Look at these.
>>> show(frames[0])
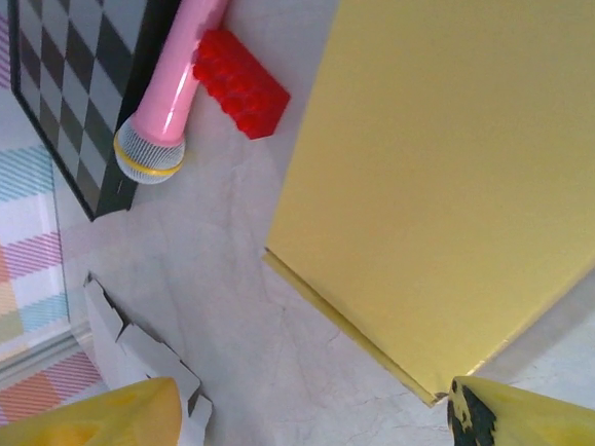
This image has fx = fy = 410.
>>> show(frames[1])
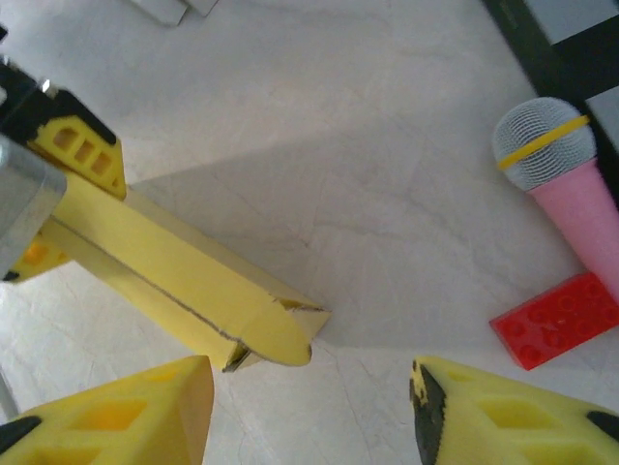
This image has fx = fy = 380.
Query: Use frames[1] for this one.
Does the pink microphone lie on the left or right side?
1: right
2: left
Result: 1
